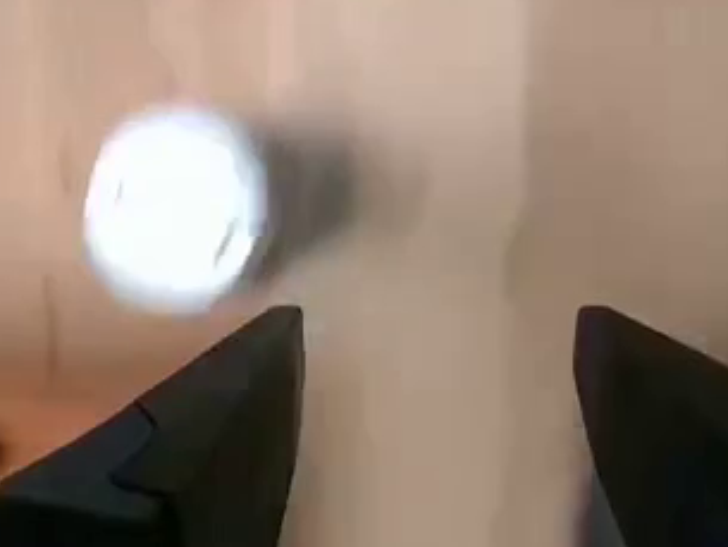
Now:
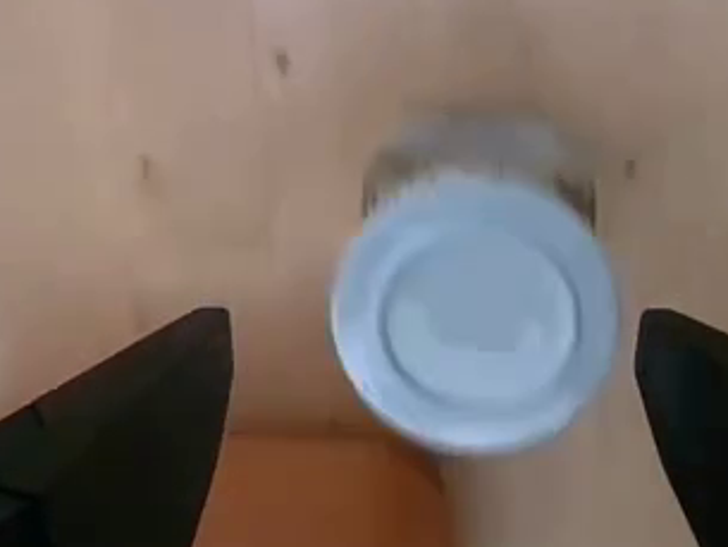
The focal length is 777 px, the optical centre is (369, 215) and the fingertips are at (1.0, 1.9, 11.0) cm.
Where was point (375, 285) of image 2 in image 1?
[113, 172]
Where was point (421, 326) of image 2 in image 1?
[126, 206]
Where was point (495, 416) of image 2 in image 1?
[175, 279]
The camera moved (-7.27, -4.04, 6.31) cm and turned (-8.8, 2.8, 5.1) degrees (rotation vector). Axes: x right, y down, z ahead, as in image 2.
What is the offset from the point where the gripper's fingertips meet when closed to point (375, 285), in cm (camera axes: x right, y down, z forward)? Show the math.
Same point in image 1: (113, 172)
Lens distortion: small
Corrected for the turn = (113, 172) rotated by (8.8, -2.8, -5.1) degrees = (57, 74)
Disparity in x = 57 − 375 = -318 px
Pixels from centre = 57 − 369 = -312 px
Depth = (focal length × move right − pixels from centre × move ahead) / disparity = (777 × (-7.27) − (-312) × 6.31) / (-318) = (-5648.79 − (-1968.72)) / (-318) = -3680.07 / (-318) = 11.6 cm
Right of the camera = (x − centre x) × depth / focal length = (375 − 369) × 11.6 / 777 = 0.1 cm
Down from the camera = (y − centre y) × depth / focal length = (285 − 215) × 11.6 / 777 = 1.0 cm
Offset = (right, down, depth) − fingertips = (0.1, 1.0, 11.6) − (1.0, 1.9, 11.0) = (-0.9, -0.9, 0.6) cm
Would closing now pinch that exact spot? maybe
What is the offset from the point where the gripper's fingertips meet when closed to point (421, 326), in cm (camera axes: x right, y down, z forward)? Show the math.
Same point in image 1: (126, 206)
Lens distortion: small
Corrected for the turn = (126, 206) rotated by (8.8, -2.8, -5.1) degrees = (75, 109)
Disparity in x = 75 − 421 = -346 px
Pixels from centre = 75 − 369 = -294 px
Depth = (focal length × move right − pixels from centre × move ahead) / disparity = (777 × (-7.27) − (-294) × 6.31) / (-346) = (-5648.79 − (-1855.14)) / (-346) = -3793.65 / (-346) = 11.0 cm
Right of the camera = (x − centre x) × depth / focal length = (421 − 369) × 11.0 / 777 = 0.7 cm
Down from the camera = (y − centre y) × depth / focal length = (326 − 215) × 11.0 / 777 = 1.6 cm
Offset = (right, down, depth) − fingertips = (0.7, 1.6, 11.0) − (1.0, 1.9, 11.0) = (-0.3, -0.3, 0.0) cm
Would closing now pinch that exact spot? yes
